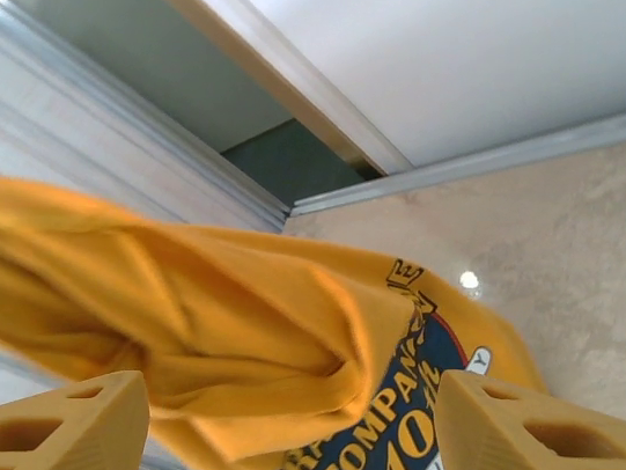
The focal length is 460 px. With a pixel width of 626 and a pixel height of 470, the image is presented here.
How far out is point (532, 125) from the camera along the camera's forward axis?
66.9cm

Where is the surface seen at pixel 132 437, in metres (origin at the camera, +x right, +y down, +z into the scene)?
(-0.034, 0.038, 0.084)

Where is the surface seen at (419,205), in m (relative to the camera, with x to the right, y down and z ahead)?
(0.160, -0.045, 0.697)

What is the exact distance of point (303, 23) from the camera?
64.4 cm

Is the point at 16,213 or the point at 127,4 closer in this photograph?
the point at 16,213

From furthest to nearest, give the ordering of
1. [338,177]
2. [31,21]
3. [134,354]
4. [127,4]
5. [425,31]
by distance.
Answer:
[127,4] → [338,177] → [31,21] → [425,31] → [134,354]

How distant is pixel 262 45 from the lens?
2.307ft

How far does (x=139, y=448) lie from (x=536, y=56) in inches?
24.83

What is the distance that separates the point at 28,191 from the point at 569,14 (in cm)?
56.7

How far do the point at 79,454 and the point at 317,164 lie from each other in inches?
102.34

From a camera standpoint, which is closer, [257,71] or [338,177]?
[257,71]

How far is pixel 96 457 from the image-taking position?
0.069m

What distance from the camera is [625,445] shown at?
2.61 inches

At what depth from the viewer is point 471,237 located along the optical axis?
23.44 inches

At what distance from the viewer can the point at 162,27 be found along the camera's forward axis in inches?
109.28

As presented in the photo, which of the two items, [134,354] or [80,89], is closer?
[134,354]

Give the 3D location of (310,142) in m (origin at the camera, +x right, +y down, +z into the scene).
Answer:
(-0.016, -0.575, 2.845)

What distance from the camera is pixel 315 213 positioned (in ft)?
2.962

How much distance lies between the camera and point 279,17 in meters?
0.651

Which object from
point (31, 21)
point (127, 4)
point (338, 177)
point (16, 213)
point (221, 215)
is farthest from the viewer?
point (127, 4)

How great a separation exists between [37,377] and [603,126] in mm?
860

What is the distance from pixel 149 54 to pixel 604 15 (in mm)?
3063

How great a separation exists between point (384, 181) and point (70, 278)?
66.3cm
